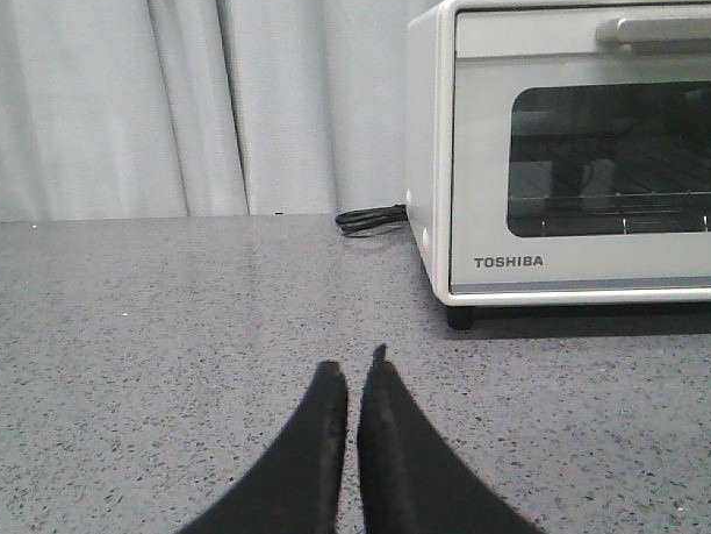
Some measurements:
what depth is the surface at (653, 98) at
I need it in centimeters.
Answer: approx. 31.3 cm
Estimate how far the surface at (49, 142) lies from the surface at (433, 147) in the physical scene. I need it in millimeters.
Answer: approx. 509 mm
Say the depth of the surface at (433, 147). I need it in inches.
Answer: approx. 13.4 in
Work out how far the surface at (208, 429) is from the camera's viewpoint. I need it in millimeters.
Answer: approx. 295 mm
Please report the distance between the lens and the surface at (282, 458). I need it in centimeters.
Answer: approx. 7.8 cm
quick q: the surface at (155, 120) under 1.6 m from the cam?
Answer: yes
